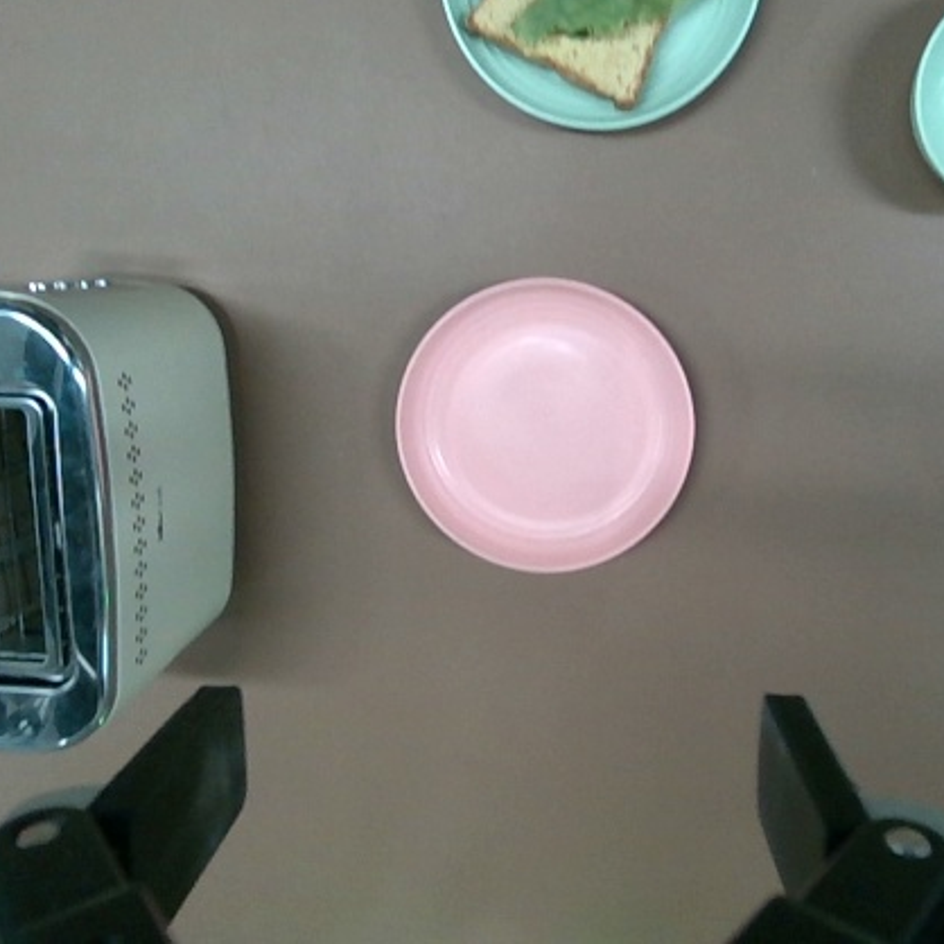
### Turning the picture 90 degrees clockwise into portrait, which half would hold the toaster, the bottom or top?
top

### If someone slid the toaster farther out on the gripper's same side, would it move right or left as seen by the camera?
left

